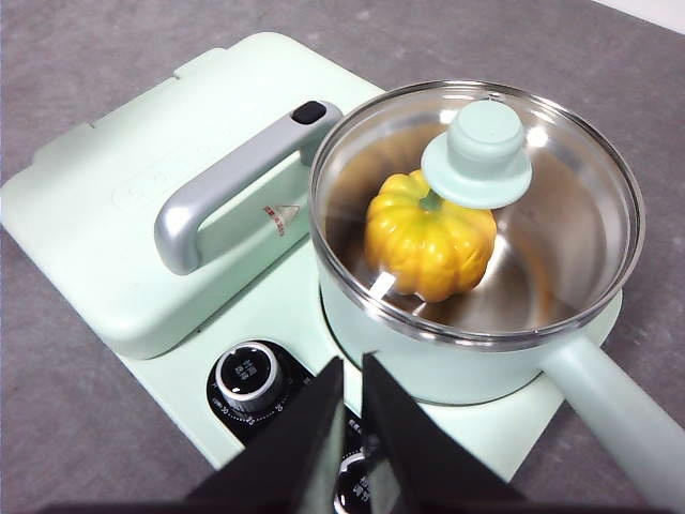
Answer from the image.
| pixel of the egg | not visible |
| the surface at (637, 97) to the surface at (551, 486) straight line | 391 millimetres |
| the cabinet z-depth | no cabinet in view |
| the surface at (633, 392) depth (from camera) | 203 millimetres |
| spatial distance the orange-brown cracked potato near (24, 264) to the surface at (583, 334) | not in frame |
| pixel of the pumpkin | (428, 241) |
